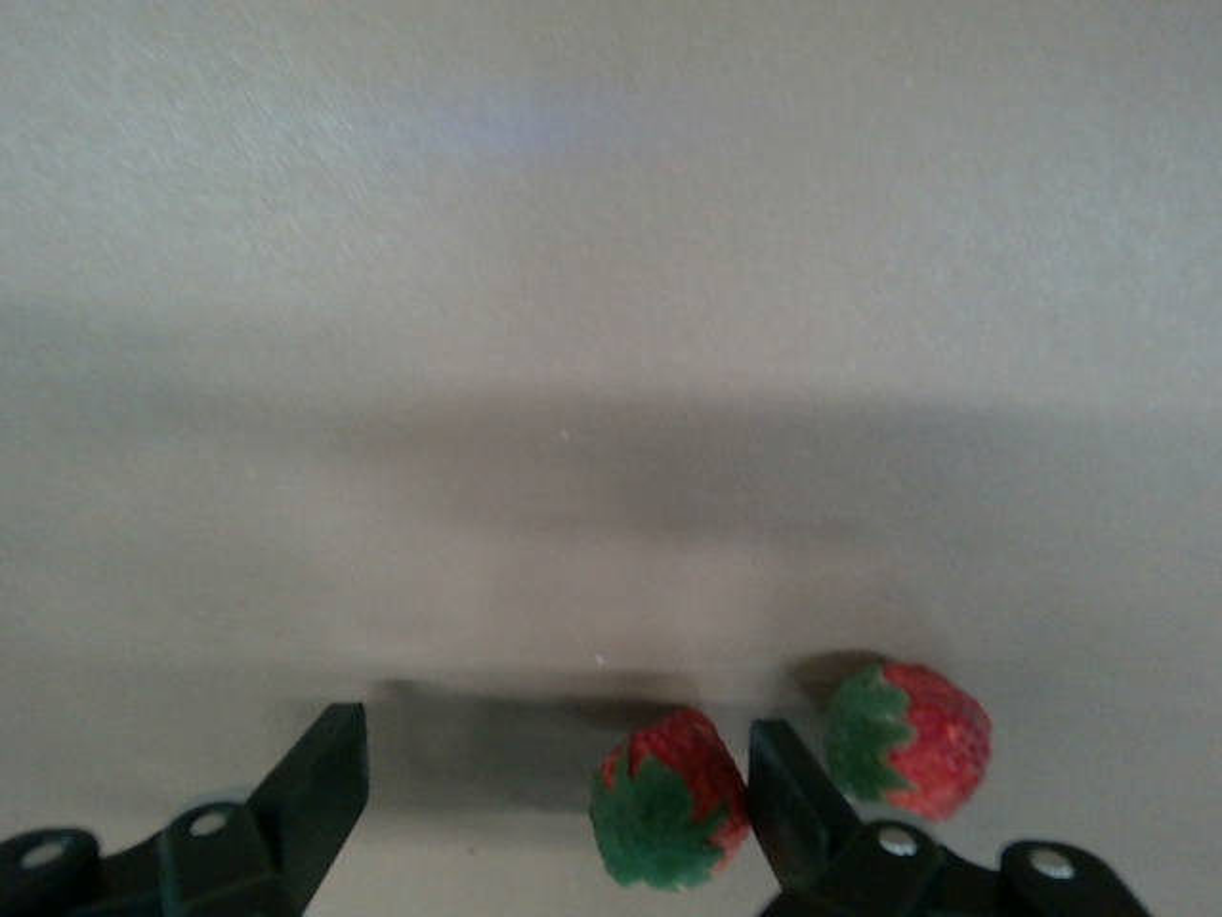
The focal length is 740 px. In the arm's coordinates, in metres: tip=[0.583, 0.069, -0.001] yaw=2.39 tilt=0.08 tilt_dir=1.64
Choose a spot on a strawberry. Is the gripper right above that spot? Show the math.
Strawberry: pixel (667, 795)
Where the gripper would land: (567, 726)
Error right in the picture ≈ 0.019 m
Error up in the picture ≈ 0.000 m
Picture right, in the arm's axes = (cos(yaw), sin(yaw)) = (cos(2.39), sin(2.39)) = (-0.731, 0.683)
Picture up, in the arm's axes = (-sin(yaw), cos(yaw)) = (-0.683, -0.731)
Move = error right × picture right + error up × picture up = 0.019 × (-0.731, 0.683) + 0.000 × (-0.683, -0.731) = (-0.014, 0.013) m
New position = tip + move = (0.583, 0.069) + (-0.014, 0.013) = (0.569, 0.082) m
Length of the move = √((-0.014)² + 0.013²) = 0.019 m
Lined up (within 0.02 m)? 0.019 < 0.02, so yes
